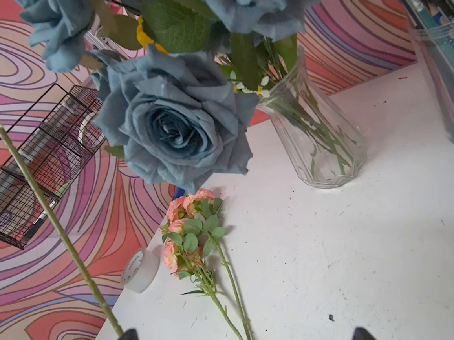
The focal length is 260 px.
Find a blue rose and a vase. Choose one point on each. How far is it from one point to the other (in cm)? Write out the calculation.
Blue rose: pixel (177, 117), depth ≈ 16.0 cm
Vase: pixel (324, 142), depth ≈ 36.5 cm
Gap in the image plane ≈ 15.0 cm
Depth gap = 36.5 - 16.0 = 20.5 cm
Distance = √(gap in the image plane² + depth gap²) = √(15.0² + 20.5²) = 25.4 cm
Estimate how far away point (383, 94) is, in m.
0.460
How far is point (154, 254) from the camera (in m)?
0.728
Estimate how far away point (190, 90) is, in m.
0.150
